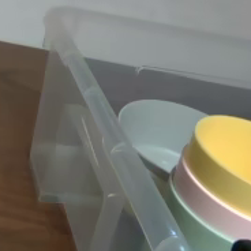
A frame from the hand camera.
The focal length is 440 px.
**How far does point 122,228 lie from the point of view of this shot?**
0.228 m

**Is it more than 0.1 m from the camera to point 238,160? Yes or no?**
yes

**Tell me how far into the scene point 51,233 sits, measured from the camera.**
0.335 m

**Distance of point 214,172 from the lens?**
0.245 m

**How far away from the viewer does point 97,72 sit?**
0.395 m

